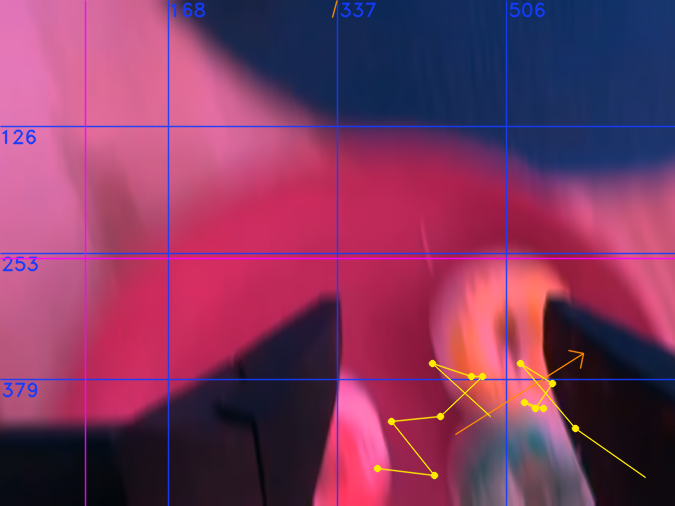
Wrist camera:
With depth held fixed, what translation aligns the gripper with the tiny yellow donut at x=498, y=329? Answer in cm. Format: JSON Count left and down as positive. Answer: {"left_cm": -2.2, "down_cm": 2.9}
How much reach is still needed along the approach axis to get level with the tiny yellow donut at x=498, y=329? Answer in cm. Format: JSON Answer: {"estimate_cm": 4.2}
